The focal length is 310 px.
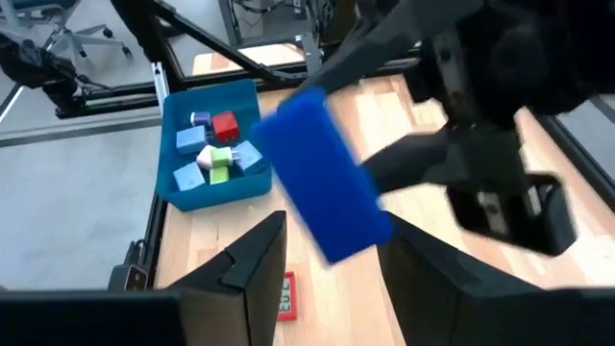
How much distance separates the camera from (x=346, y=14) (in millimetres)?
548

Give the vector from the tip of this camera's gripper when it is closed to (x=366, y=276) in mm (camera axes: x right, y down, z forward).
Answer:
(77, 134, 342)

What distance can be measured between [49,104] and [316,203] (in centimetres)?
272.3

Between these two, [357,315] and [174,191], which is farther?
[174,191]

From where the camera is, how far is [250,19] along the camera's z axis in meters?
2.23

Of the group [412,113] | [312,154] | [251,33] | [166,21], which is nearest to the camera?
[312,154]

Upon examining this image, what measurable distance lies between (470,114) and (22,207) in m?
2.11

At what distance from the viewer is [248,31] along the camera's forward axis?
85.85 inches

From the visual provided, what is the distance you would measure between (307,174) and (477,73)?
0.11m

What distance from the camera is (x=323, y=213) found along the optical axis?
0.221 feet

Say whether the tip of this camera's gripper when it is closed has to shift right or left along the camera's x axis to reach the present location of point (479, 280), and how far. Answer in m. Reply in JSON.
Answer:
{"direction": "right", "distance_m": 0.023}

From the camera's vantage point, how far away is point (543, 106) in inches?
4.88

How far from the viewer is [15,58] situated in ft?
1.83

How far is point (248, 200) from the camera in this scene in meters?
0.55

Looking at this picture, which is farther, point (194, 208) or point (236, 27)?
point (236, 27)

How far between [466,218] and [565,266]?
1.308 ft

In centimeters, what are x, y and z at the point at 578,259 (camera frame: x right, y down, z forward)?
(39.0, 12.8, 44.2)

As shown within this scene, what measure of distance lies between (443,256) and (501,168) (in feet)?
0.23

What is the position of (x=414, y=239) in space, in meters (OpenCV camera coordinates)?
(0.028, 0.018, 0.081)

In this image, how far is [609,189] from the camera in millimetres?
492

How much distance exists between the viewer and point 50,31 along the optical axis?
83.79 inches

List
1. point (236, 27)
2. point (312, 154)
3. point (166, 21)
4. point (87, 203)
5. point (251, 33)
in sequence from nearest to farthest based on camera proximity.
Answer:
point (312, 154), point (166, 21), point (87, 203), point (236, 27), point (251, 33)

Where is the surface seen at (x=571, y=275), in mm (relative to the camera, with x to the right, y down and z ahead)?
(370, 146, 432)

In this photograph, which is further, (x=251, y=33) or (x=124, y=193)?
(x=251, y=33)

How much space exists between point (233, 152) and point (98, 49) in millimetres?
2482

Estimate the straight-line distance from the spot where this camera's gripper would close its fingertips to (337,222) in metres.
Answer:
0.04

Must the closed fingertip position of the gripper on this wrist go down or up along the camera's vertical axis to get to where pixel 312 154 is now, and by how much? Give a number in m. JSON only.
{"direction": "up", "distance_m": 0.022}
